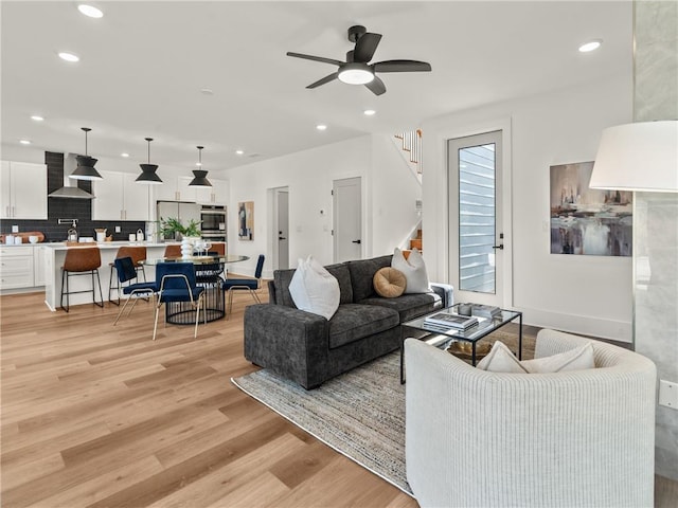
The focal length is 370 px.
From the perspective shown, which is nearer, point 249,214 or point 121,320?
point 121,320

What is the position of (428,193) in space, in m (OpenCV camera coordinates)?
(1.30, -0.89, 5.33)

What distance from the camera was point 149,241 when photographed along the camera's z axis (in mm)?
8320

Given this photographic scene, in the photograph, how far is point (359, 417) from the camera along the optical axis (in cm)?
228

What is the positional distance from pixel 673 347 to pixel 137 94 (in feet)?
17.0

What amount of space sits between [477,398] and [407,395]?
48 centimetres

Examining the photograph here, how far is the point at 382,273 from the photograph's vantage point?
12.9ft

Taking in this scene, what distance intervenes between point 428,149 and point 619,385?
182 inches

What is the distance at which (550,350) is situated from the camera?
1749 millimetres

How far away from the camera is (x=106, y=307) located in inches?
215

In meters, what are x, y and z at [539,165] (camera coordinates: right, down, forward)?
(2.35, -1.04, 4.30)

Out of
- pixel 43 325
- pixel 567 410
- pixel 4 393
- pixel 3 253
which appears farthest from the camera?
pixel 3 253

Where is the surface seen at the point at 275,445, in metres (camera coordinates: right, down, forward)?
(-0.35, 1.05, 2.01)

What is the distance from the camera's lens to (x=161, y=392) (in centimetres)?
263

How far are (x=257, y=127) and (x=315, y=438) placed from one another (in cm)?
482

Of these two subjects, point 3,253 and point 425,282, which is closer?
point 425,282

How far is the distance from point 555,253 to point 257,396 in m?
3.64

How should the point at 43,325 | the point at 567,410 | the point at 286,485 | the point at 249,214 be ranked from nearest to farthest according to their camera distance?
the point at 567,410 → the point at 286,485 → the point at 43,325 → the point at 249,214

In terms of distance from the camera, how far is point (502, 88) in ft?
13.5

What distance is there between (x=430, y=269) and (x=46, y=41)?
4842 millimetres

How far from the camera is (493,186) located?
479 centimetres

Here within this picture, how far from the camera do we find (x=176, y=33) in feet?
9.66

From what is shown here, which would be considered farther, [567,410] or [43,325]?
[43,325]
